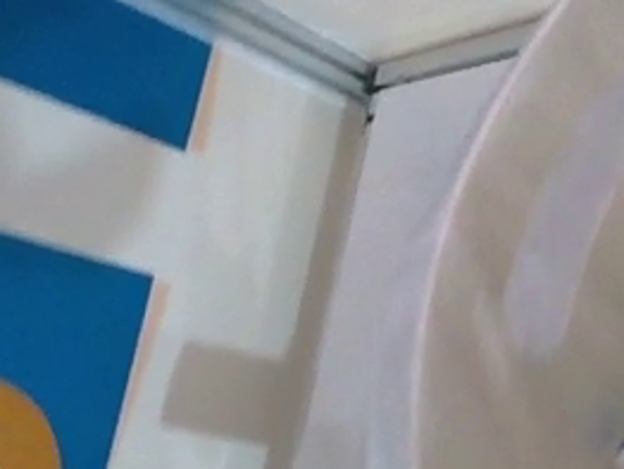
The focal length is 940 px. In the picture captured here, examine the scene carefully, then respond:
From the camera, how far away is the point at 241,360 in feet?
2.77

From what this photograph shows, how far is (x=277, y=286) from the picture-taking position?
0.87 m

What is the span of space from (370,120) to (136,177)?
0.709 feet

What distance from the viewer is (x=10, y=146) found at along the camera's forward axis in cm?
74.0

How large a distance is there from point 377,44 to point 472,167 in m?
0.62

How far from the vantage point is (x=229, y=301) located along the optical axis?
0.84 m

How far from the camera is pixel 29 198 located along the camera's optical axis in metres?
0.75

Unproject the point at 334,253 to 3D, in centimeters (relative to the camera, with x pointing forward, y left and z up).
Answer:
(84.6, -2.2, -1.8)

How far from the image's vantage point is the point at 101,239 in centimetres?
77.7

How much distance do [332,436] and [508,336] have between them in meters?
0.52

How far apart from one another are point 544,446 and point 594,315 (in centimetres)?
4.5

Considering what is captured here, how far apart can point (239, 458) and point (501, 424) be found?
0.61 m

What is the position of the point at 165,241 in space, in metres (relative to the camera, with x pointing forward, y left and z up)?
(0.807, 0.118, -0.007)

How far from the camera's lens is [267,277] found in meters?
0.86

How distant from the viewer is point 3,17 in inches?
29.28

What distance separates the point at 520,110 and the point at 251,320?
0.62 m

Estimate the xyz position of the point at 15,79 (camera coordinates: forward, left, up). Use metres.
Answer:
(0.746, 0.216, 0.113)

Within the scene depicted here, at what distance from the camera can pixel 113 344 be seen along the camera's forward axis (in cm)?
77.7
